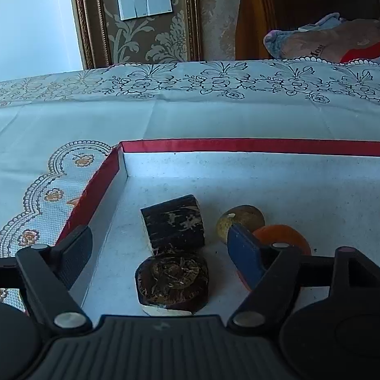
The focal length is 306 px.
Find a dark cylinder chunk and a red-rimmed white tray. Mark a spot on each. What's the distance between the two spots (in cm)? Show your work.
Dark cylinder chunk: at (172, 225), depth ≈ 17.2 cm
Red-rimmed white tray: at (281, 147), depth ≈ 23.0 cm
Gap across the image ≈ 10.1 cm
Depth gap = 23.0 - 17.2 = 5.8 cm
Straight-line distance = √(gap across the image² + depth gap²) = √(10.1² + 5.8²) = 11.6 cm
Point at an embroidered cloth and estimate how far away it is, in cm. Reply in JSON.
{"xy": [0, 147], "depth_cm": 33.3}
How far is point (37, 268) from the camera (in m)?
0.083
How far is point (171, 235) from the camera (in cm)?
17.0
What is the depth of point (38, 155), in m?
0.308
